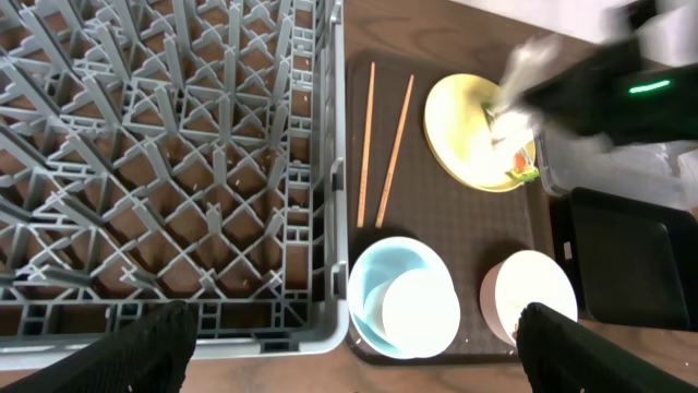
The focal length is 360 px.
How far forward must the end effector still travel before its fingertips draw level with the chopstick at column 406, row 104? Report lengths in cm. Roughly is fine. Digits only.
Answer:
43
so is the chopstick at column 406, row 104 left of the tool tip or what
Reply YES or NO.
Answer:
NO
